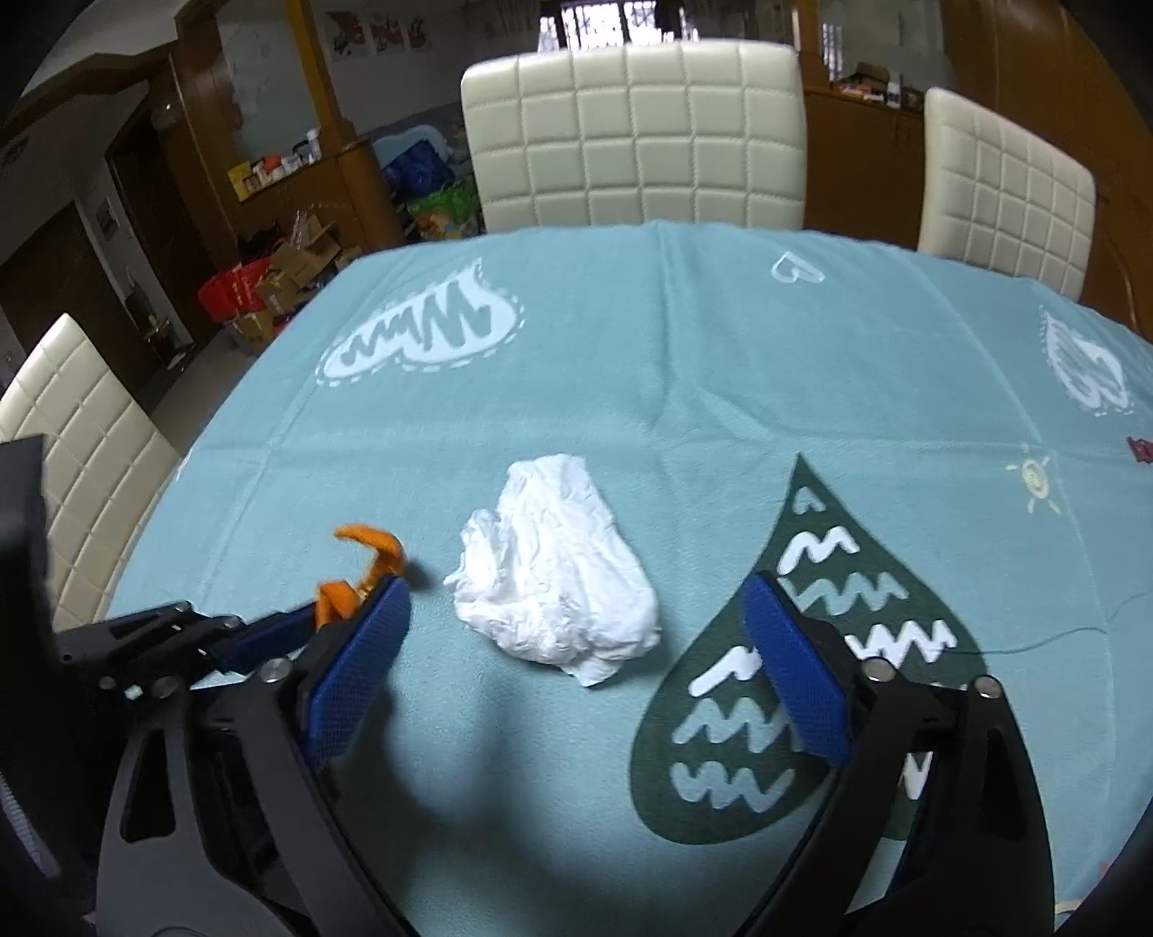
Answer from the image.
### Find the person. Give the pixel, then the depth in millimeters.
This image doesn't seem to have a person in it.

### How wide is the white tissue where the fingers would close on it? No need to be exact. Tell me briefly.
Approximately 59 millimetres.

